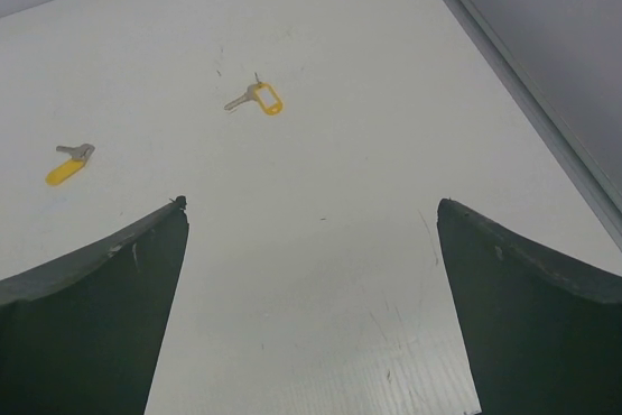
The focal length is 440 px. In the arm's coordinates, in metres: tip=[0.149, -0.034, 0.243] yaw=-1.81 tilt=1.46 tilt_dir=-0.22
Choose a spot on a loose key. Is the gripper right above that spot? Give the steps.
Loose key: pixel (267, 99)
Spot straight below the gripper: (366, 341)
Offset right in the picture ≈ -0.095 m
Offset up in the picture ≈ 0.261 m
Picture right, in the arm's axes = (cos(yaw), sin(yaw)) = (cos(-1.81), sin(-1.81)) = (-0.237, -0.972)
Picture up, in the arm's axes = (-sin(yaw), cos(yaw)) = (0.972, -0.237)
Move = offset right × picture right + offset up × picture up = -0.095 × (-0.237, -0.972) + 0.261 × (0.972, -0.237) = (0.276, 0.030) m
Target = tip + move = (0.149, -0.034) + (0.276, 0.030) = (0.425, -0.004) m
Distance to move = √(0.276² + 0.030²) = 0.278 m
Lined up (within 0.02 m)? 0.278 ≥ 0.02, so no
